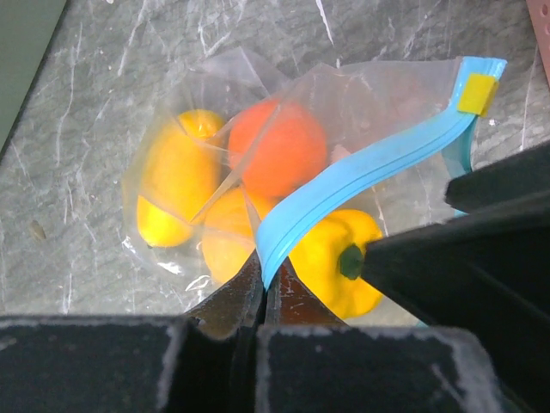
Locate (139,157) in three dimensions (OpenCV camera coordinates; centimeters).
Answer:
(-12.5, -4.6, 34.7)

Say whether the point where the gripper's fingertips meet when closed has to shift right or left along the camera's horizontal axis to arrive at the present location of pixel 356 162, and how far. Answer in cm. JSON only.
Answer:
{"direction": "right", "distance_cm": 2.8}

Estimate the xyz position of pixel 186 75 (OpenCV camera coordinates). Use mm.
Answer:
(-80, -119, 339)

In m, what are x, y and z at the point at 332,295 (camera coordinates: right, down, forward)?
(0.033, 0.051, 0.210)

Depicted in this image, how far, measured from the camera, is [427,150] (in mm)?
130

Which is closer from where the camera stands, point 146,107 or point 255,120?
point 255,120

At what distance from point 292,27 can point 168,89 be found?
12.4 cm

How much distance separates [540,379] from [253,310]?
2.76 inches

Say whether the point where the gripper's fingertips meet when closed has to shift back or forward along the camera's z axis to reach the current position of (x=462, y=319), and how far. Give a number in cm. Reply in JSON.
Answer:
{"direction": "back", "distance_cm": 5.3}

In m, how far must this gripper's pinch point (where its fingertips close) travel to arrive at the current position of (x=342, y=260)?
0.08

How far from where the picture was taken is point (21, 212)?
14.35 inches

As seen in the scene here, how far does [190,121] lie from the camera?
31.9 cm

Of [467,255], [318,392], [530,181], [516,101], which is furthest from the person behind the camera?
[516,101]

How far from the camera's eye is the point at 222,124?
1.040 feet

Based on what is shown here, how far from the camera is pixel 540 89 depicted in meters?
0.31

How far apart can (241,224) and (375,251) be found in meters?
0.18

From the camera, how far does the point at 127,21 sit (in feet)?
1.11

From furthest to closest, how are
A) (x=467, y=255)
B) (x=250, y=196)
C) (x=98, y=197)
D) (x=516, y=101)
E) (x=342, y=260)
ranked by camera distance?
(x=98, y=197) → (x=516, y=101) → (x=250, y=196) → (x=342, y=260) → (x=467, y=255)

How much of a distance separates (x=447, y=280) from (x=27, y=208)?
0.39 m

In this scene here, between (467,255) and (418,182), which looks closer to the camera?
(467,255)

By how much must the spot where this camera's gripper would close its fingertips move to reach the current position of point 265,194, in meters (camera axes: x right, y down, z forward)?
(-0.006, -0.027, 0.135)

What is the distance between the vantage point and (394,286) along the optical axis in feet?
0.36

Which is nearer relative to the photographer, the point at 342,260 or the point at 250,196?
the point at 342,260

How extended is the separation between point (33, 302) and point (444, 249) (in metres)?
0.41

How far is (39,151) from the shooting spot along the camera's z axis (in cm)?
35.7

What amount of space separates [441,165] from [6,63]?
0.37m

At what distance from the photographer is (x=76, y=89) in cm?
34.9
